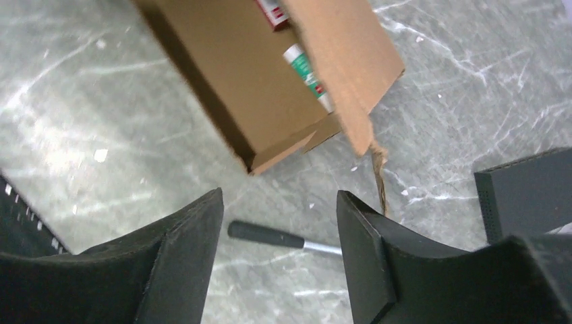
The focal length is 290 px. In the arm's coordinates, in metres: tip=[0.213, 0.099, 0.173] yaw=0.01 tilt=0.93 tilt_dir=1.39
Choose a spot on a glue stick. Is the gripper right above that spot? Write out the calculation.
Glue stick: pixel (295, 55)
Spot straight below the gripper: (247, 183)
Gap right in the picture ≈ 0.049 m
Gap up in the picture ≈ 0.139 m
Picture right, in the arm's axes = (cos(yaw), sin(yaw)) = (cos(0.01), sin(0.01)) = (1.000, 0.010)
Picture up, in the arm's axes = (-sin(yaw), cos(yaw)) = (-0.010, 1.000)
Move = gap right × picture right + gap up × picture up = 0.049 × (1.000, 0.010) + 0.139 × (-0.010, 1.000) = (0.048, 0.139) m
Goal = tip + move = (0.213, 0.099) + (0.048, 0.139) = (0.261, 0.238) m
Length of the move = √(0.048² + 0.139²) = 0.147 m
Lined up (within 0.02 m)? 0.147 ≥ 0.02, so no
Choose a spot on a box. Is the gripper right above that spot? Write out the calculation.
Box: pixel (225, 50)
Spot straight below the gripper: (247, 183)
Gap right in the picture ≈ -0.024 m
Gap up in the picture ≈ 0.140 m
Picture right, in the arm's axes = (cos(yaw), sin(yaw)) = (cos(0.01), sin(0.01)) = (1.000, 0.010)
Picture up, in the arm's axes = (-sin(yaw), cos(yaw)) = (-0.010, 1.000)
Move = gap right × picture right + gap up × picture up = -0.024 × (1.000, 0.010) + 0.140 × (-0.010, 1.000) = (-0.025, 0.140) m
Goal = tip + move = (0.213, 0.099) + (-0.025, 0.140) = (0.188, 0.239) m
Length of the move = √((-0.025)² + 0.140²) = 0.142 m
Lined up (within 0.02 m)? 0.142 ≥ 0.02, so no
